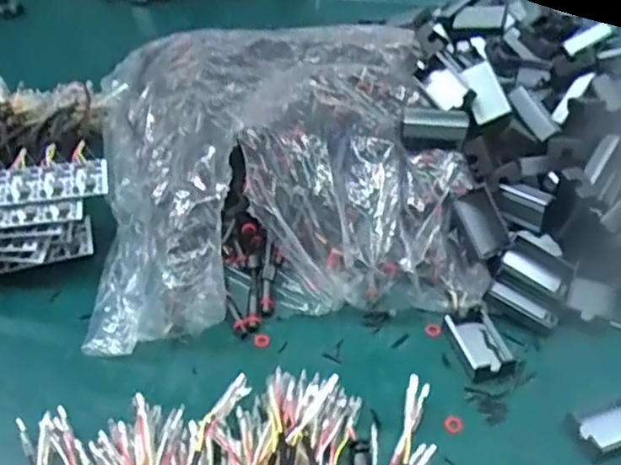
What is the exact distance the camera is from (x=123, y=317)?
479 mm

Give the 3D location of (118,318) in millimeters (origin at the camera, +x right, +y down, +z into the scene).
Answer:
(-140, 63, 478)

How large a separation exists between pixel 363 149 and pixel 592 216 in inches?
7.23

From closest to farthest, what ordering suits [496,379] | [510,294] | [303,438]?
1. [303,438]
2. [496,379]
3. [510,294]

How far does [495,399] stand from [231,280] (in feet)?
0.704

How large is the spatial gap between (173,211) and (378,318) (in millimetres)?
168

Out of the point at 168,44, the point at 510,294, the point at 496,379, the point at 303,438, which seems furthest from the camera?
the point at 168,44

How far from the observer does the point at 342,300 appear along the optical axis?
0.489 m

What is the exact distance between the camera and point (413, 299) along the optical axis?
48.2cm

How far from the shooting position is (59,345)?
469mm

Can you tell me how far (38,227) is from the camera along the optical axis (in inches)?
19.12

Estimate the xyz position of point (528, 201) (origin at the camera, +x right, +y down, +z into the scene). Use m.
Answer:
(0.170, -0.024, 0.527)

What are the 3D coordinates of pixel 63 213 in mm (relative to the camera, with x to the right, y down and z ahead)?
(-187, -14, 495)

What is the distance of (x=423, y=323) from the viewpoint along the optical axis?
48.8cm

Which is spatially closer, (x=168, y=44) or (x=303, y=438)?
(x=303, y=438)

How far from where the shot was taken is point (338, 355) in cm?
46.8

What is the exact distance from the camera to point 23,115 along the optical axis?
593 millimetres

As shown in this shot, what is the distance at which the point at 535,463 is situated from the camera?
40.8cm

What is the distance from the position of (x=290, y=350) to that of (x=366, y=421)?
0.077 meters

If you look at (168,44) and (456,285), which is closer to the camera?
(456,285)

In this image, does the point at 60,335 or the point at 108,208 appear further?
the point at 108,208

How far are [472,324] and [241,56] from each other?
1.004 ft

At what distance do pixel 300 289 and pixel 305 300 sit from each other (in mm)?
18
